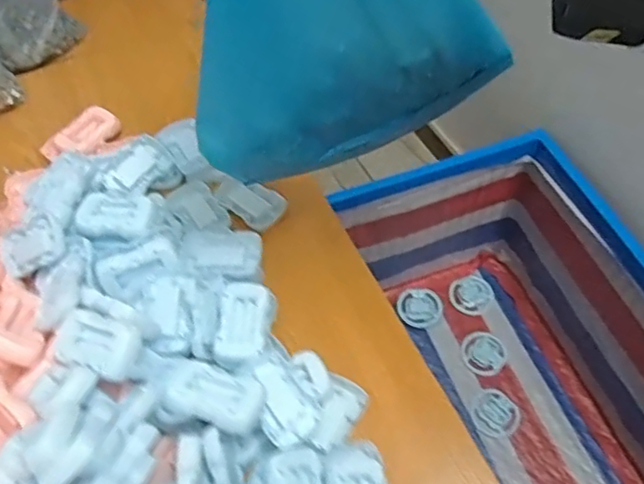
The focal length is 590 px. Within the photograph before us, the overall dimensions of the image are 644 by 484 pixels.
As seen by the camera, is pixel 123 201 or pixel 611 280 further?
pixel 611 280

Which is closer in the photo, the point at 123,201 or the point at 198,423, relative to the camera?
the point at 198,423

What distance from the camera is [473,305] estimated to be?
58.88 inches

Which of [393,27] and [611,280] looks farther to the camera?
[611,280]

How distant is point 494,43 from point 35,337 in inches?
19.47

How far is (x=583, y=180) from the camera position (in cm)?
115.2

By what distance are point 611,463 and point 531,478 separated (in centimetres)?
17.7

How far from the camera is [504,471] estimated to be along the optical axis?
1.27m

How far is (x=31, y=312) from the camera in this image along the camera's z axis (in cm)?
60.3

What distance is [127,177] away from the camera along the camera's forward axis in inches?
29.67

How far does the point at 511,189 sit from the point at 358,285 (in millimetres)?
798

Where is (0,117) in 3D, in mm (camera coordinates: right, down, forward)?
(-477, -185, 872)

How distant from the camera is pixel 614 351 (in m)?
1.21

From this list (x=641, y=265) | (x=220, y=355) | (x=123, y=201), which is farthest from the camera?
(x=641, y=265)

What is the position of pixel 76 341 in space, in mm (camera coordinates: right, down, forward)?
(-232, 94, 557)

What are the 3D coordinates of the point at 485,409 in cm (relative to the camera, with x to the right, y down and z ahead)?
(37.4, 38.1, 134.2)

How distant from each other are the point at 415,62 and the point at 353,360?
31.3 centimetres

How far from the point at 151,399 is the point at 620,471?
1140mm

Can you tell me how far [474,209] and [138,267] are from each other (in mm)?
913

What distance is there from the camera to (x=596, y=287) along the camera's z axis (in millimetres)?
1200

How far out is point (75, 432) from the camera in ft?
1.50

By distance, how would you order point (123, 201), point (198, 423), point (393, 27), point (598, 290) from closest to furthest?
1. point (393, 27)
2. point (198, 423)
3. point (123, 201)
4. point (598, 290)

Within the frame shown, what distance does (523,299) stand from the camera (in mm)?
1500
